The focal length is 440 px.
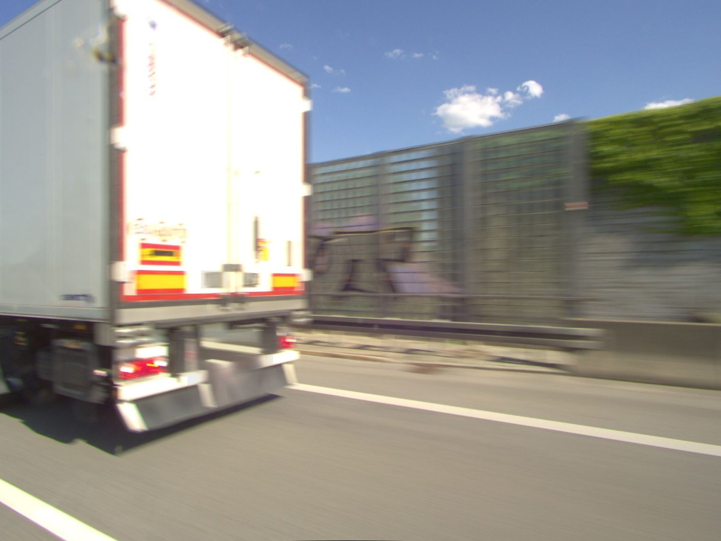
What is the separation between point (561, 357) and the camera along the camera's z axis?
7967mm

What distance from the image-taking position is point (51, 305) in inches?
156

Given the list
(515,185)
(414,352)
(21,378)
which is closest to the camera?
(21,378)

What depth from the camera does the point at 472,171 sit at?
30.5 feet

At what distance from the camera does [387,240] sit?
10.2 m

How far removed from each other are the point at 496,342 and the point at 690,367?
267 cm

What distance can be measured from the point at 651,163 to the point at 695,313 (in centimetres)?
266

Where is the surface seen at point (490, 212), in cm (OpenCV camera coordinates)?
(263, -113, 913)

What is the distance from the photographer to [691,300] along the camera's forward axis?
8039mm

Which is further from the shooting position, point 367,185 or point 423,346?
point 367,185

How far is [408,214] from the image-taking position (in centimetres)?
994

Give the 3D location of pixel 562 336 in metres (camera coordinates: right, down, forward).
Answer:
(3.23, 1.03, 7.20)

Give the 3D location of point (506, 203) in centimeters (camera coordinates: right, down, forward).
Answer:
(306, -136, 948)

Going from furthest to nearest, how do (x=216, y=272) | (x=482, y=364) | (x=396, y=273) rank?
(x=396, y=273)
(x=482, y=364)
(x=216, y=272)

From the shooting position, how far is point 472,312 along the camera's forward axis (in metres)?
9.27

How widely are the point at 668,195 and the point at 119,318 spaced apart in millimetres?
8884

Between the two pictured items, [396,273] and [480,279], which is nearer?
[480,279]

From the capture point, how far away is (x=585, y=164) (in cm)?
828

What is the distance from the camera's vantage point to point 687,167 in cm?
797

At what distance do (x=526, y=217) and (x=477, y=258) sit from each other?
1.21m

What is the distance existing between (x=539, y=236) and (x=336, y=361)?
452 centimetres

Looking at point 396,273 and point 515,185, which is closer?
point 515,185

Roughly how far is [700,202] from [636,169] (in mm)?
1130
